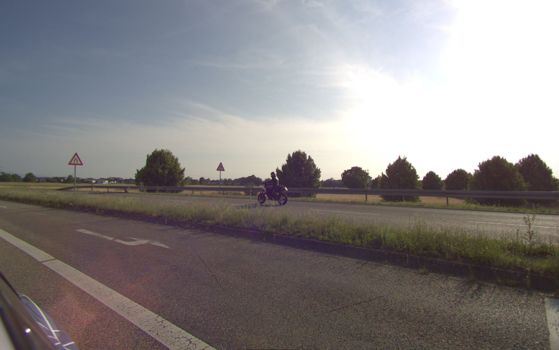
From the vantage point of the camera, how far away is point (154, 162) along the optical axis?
36.2 m

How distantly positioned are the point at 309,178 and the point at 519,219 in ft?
70.6

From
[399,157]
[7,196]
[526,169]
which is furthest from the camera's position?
[526,169]

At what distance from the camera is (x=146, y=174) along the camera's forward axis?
35123mm

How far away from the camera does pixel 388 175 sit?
105 feet

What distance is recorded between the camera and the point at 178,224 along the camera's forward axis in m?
9.03

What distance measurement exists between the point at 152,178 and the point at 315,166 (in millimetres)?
19732

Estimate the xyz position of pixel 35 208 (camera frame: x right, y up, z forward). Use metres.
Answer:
(-13.96, -1.92, 16.93)

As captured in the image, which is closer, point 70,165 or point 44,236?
point 44,236

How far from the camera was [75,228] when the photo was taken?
9379 millimetres

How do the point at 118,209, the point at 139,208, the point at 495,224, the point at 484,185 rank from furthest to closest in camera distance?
the point at 484,185, the point at 118,209, the point at 139,208, the point at 495,224

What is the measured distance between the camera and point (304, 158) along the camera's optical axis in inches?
1230

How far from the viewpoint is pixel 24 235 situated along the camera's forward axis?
8243mm

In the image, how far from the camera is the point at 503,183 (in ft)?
114

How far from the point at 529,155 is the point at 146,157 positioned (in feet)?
194

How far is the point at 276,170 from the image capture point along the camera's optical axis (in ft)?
103

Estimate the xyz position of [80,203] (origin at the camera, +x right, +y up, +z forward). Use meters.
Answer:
(-10.14, -1.50, 15.10)

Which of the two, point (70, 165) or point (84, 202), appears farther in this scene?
point (70, 165)

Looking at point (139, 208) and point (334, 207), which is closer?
point (139, 208)

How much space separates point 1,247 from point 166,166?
3010 centimetres

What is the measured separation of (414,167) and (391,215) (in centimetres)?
2427

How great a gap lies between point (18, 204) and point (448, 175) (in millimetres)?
86376

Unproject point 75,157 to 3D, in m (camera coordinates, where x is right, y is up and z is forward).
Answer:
(-11.88, 0.92, 17.31)
